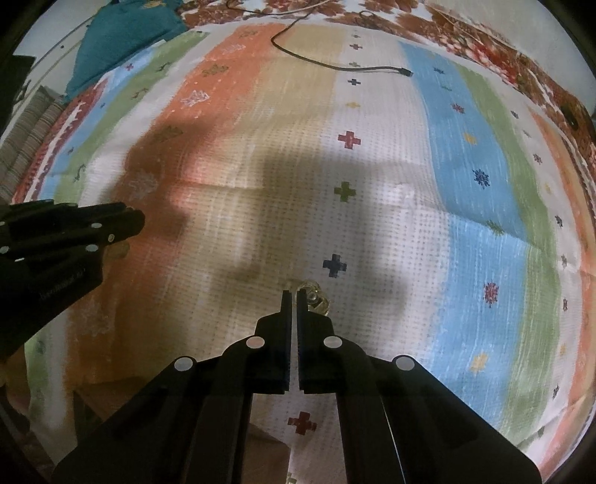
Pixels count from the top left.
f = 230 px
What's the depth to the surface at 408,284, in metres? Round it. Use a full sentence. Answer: Measured from the camera, the surface at 408,284 is 0.14 m away.
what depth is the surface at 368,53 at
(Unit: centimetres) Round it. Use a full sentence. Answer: The camera is separated from the surface at 368,53 by 24 cm.
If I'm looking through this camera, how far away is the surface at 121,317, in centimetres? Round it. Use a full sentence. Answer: The range from the camera to the surface at 121,317 is 14 cm.
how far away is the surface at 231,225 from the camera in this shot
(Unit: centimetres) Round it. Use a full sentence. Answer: In this image, the depth of the surface at 231,225 is roughly 16 cm.
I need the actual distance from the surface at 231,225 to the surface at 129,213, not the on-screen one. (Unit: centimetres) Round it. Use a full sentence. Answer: The distance separating the surface at 231,225 and the surface at 129,213 is roughly 8 cm.
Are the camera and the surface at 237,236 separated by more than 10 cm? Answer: yes
